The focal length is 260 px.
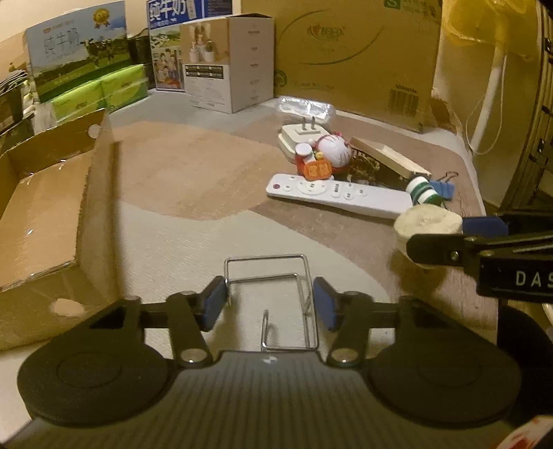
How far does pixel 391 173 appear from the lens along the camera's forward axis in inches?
10.32

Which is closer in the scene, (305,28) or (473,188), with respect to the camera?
(473,188)

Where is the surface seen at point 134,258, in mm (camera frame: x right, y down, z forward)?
(-113, 33, 192)

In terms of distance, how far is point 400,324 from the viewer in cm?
7.3

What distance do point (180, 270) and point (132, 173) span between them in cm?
17.5

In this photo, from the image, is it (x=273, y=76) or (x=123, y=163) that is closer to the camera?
(x=123, y=163)

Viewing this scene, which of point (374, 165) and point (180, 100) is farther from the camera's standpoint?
point (180, 100)

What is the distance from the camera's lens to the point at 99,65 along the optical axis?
0.44 meters

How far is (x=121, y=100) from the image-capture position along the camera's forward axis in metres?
0.50

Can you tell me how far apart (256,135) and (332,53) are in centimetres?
22.7

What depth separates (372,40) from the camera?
1.106 feet

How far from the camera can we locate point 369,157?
10.66 inches

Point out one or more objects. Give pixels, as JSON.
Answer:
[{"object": "bent silver wire rack", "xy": [273, 276]}, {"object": "open shallow brown cardboard box", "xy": [45, 207]}]

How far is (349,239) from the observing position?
0.704ft

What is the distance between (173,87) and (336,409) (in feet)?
2.29

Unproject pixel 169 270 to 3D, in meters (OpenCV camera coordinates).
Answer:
(-0.077, 0.041, 0.186)

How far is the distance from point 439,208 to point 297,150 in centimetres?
15.0

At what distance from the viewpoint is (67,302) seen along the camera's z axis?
0.381 ft
